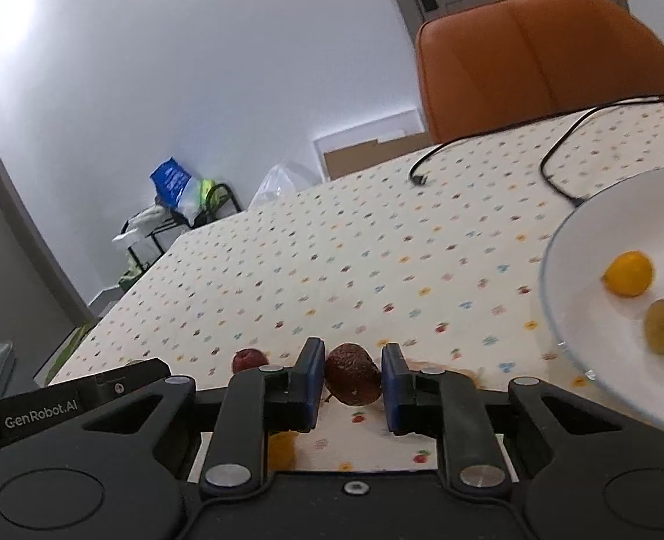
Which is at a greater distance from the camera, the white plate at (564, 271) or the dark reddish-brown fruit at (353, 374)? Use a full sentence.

Ranking the white plate at (564, 271) and the dark reddish-brown fruit at (353, 374) by depth, the farther comes out as the white plate.

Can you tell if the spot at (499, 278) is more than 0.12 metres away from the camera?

yes

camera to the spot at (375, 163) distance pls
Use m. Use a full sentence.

Seen from the camera, the spot at (375, 163) lies at a depth of 1.672 metres.

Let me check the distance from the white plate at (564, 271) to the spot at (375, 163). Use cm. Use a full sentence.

The direct distance between the white plate at (564, 271) and the spot at (375, 163) works out to 153.5 centimetres.

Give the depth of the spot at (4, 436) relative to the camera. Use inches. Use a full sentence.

The depth of the spot at (4, 436) is 4.5 inches.

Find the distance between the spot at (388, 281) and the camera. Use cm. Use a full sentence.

From the lens, the spot at (388, 281) is about 31.1 centimetres away.

